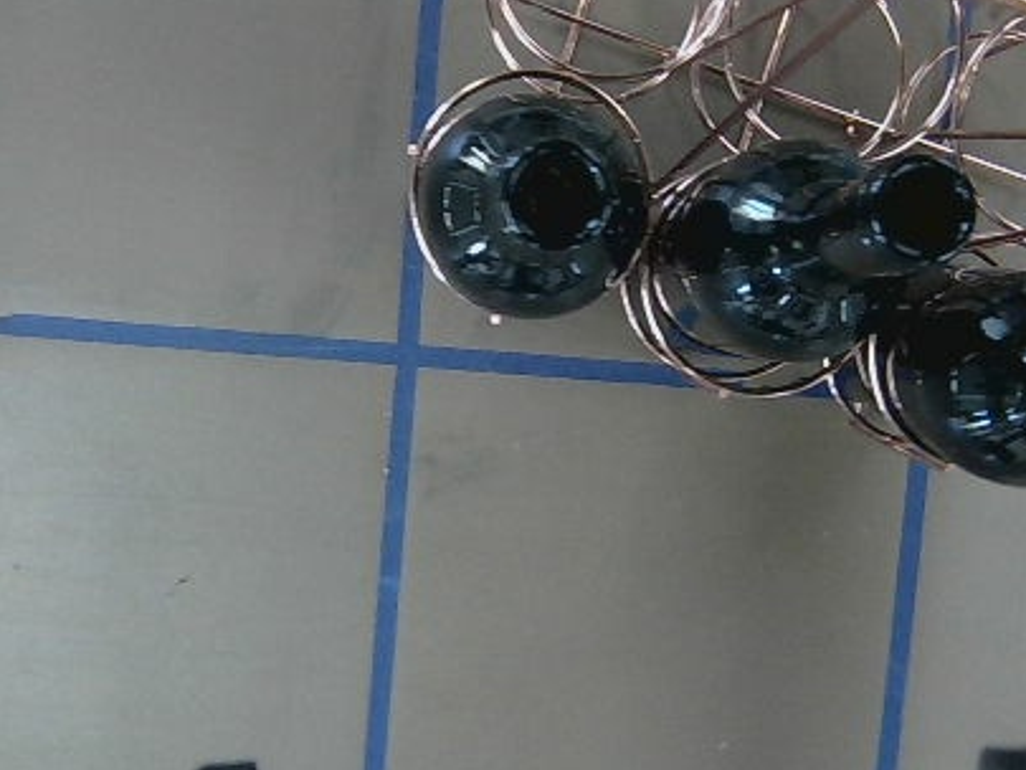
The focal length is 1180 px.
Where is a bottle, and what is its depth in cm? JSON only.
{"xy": [505, 196], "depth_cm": 34.9}
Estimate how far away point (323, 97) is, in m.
0.521
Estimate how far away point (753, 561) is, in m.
0.544
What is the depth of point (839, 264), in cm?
31.9
